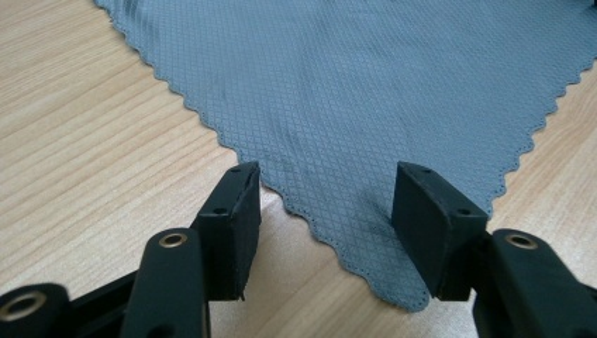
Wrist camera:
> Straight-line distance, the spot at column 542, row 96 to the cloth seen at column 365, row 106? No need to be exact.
approx 8 centimetres
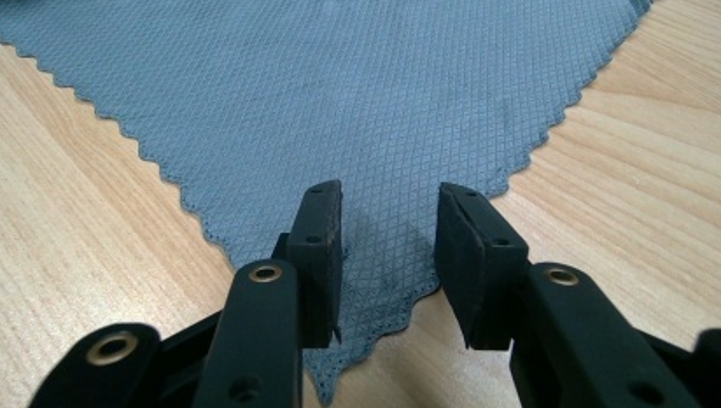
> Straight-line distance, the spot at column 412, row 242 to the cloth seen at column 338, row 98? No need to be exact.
approx 6 centimetres
